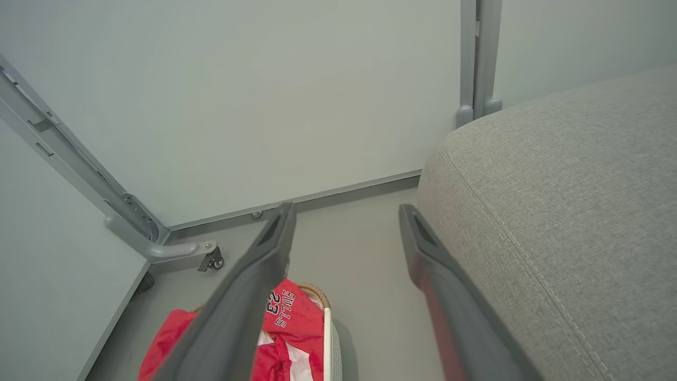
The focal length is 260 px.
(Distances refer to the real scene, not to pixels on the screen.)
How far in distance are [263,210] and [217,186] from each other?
15.0 centimetres

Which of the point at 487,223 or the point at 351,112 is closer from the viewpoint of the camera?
the point at 487,223

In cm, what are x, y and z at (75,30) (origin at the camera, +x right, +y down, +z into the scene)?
(-51.7, -31.5, 47.6)

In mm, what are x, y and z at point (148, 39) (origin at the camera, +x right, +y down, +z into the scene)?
(-376, -299, 497)

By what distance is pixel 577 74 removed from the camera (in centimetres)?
56.0

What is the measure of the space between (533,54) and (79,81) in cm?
98.5

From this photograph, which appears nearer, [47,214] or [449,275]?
[449,275]

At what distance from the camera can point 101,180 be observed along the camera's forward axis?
68.6 centimetres

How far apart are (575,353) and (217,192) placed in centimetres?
78.3

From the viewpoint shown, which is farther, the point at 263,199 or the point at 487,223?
the point at 263,199

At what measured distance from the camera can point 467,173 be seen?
30.4 centimetres

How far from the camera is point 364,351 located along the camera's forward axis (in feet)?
1.580

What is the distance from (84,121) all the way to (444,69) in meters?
0.846

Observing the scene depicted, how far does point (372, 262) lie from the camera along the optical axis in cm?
62.0

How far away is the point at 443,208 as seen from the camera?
1.062ft

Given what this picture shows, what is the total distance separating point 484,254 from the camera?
0.813 ft

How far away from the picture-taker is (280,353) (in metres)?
0.401

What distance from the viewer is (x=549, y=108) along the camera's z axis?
31.3 cm

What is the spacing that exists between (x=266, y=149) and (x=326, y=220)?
0.269 metres

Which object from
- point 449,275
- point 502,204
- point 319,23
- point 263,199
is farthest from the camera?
point 263,199

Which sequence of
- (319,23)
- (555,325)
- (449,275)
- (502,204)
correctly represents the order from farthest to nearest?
(319,23) → (502,204) → (555,325) → (449,275)

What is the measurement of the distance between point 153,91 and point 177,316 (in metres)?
0.473

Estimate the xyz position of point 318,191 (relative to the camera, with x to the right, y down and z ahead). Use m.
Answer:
(-0.056, 0.005, 0.756)
